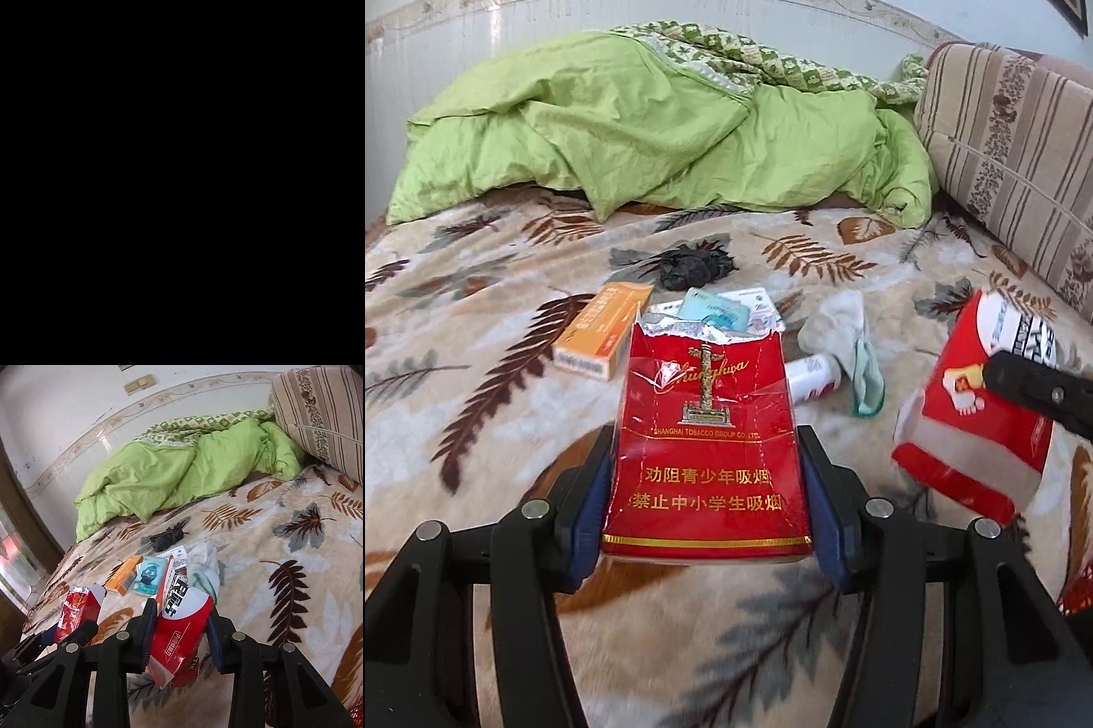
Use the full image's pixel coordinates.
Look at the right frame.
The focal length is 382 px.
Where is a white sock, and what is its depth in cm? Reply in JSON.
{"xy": [840, 326], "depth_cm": 26.8}
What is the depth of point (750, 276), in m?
0.42
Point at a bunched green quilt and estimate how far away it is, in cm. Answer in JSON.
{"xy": [660, 126], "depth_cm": 53.8}
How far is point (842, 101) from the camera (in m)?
0.65
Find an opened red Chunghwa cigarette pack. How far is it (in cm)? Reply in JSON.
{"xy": [706, 448], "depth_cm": 10.3}
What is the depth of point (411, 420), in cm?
21.4
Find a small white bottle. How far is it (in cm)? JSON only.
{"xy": [811, 378], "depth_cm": 25.8}
